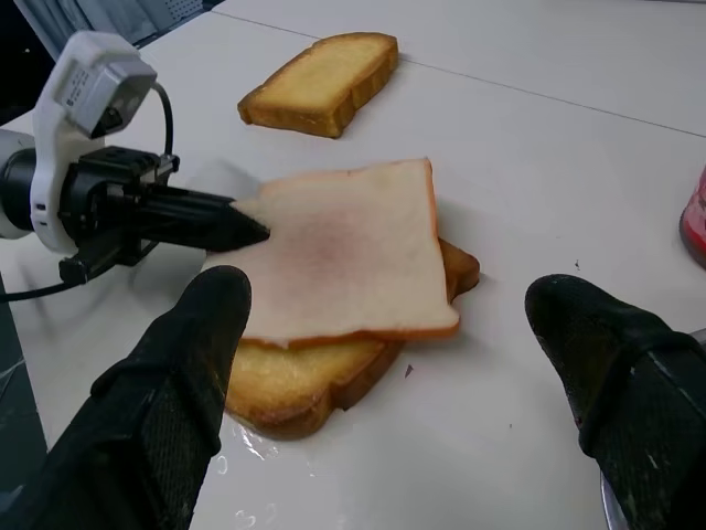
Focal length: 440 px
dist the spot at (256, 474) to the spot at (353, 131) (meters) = 0.253
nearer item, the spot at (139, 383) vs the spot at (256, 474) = spot at (139, 383)
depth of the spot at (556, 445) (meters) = 0.176
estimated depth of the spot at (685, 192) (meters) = 0.238
